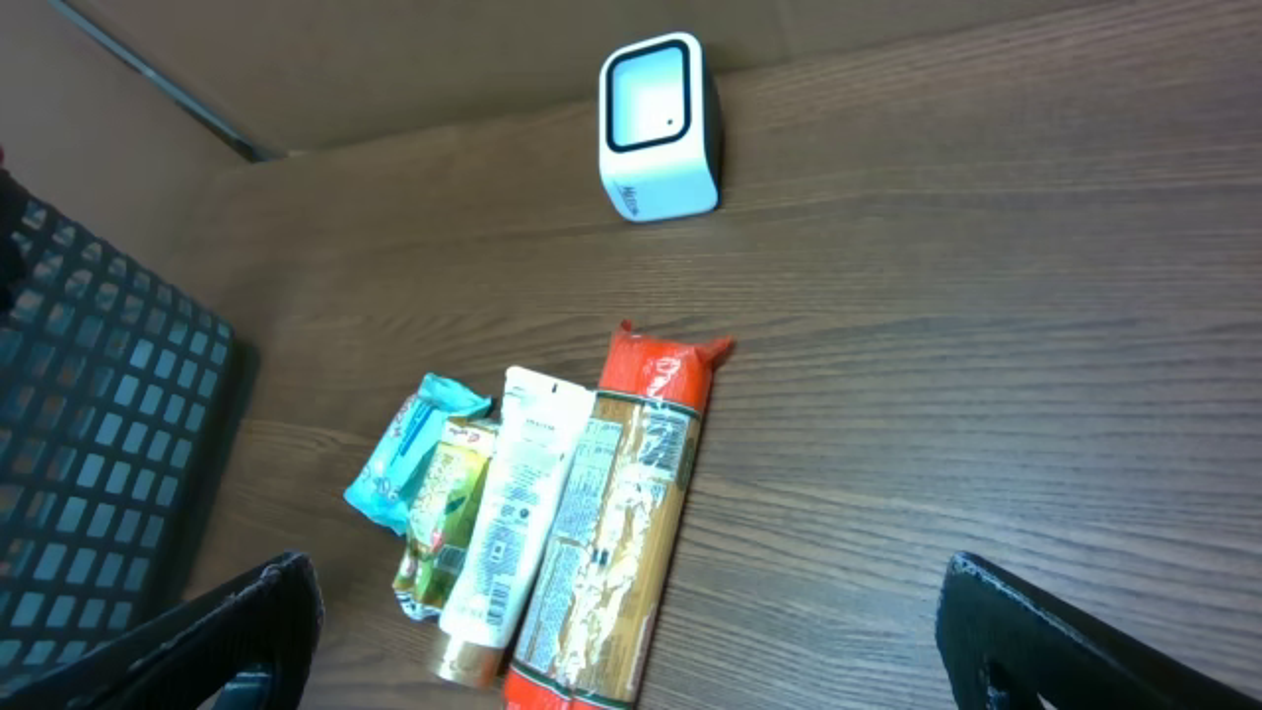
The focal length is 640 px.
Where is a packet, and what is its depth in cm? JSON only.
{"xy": [383, 490], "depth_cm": 50.6}
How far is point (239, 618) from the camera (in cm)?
7.6
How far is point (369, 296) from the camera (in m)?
0.673
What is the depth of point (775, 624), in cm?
36.9
